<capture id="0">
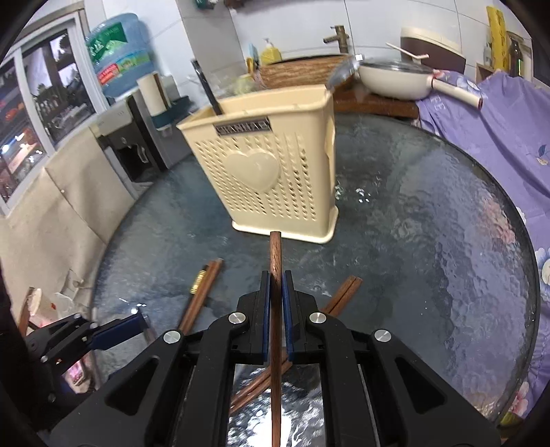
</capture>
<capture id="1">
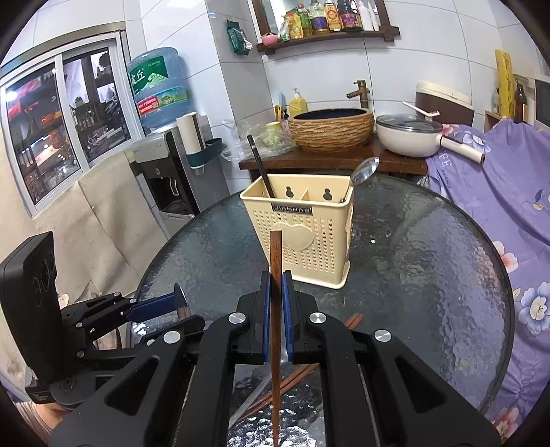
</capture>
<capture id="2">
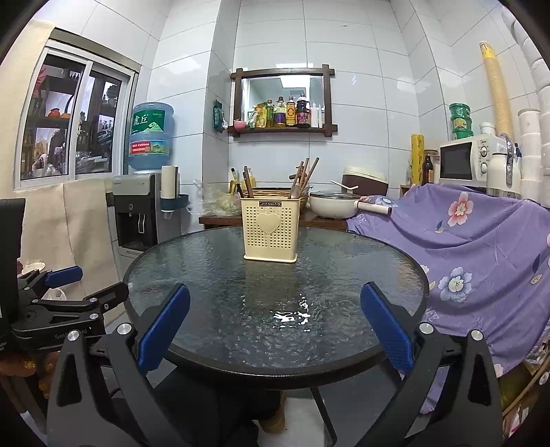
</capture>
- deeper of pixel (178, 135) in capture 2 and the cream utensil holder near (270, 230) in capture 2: Pixel (178, 135) in capture 2
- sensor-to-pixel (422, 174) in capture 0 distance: 277 millimetres
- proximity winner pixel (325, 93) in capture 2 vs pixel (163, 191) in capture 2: Pixel (163, 191) in capture 2
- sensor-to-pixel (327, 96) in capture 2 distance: 1279 millimetres
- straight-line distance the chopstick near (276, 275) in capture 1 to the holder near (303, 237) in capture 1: 157 millimetres
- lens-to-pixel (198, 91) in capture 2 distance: 1048 millimetres
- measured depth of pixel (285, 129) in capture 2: 1334 millimetres
